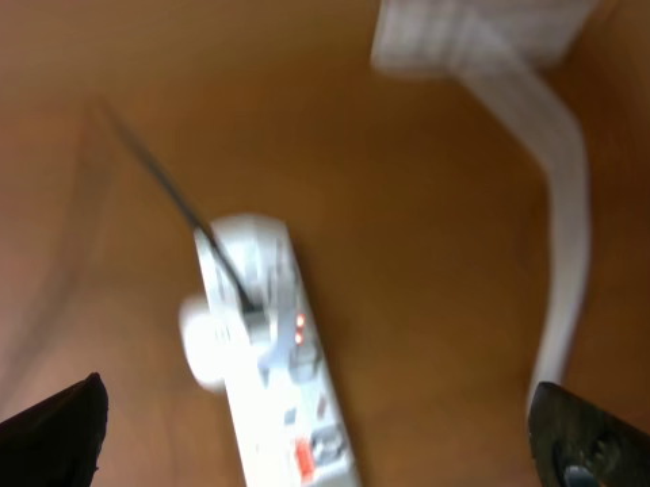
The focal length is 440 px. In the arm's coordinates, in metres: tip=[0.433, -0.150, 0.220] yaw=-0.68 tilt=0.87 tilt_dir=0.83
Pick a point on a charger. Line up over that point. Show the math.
Charger: at (207, 349)
Where the gripper would land: (295, 433)
Error right in the image ≈ -0.056 m
Error up in the image ≈ 0.046 m
Image right, in the arm's axes = (cos(yaw), sin(yaw)) = (cos(-0.68), sin(-0.68)) = (0.778, -0.629)
Image up, in the arm's axes = (-sin(yaw), cos(yaw)) = (0.629, 0.778)
Move = error right × image right + error up × image up = -0.056 × (0.778, -0.629) + 0.046 × (0.629, 0.778) = (-0.015, 0.071) m
Target = tip + move = (0.433, -0.150) + (-0.015, 0.071) = (0.418, -0.079) m
Distance to move = √((-0.015)² + 0.071²) = 0.073 m
Lined up before the move (within 0.02 m)? 0.073 ≥ 0.02, so no
